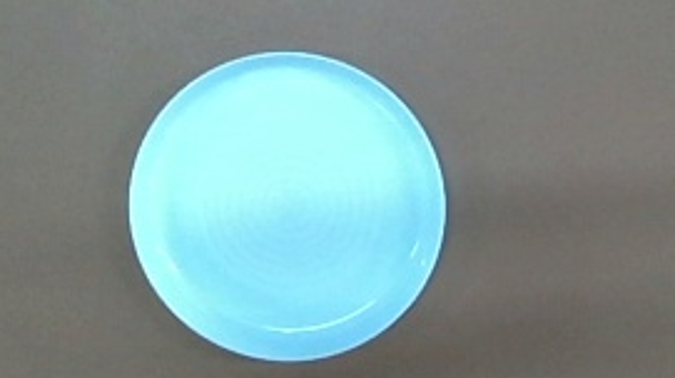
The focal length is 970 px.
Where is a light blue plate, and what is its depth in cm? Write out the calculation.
Location: (290, 195)
Opposite edges: (130, 206), (444, 206)
Size in pixels = 444 − 130 = 314 px
Actual size ≈ 18.4 cm
Depth = focal length × actual size / size in pixels = 970 × 18.4 / 314 = 56.8 cm
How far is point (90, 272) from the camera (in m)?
0.585
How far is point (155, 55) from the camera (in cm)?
56.2
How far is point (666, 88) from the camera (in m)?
0.578
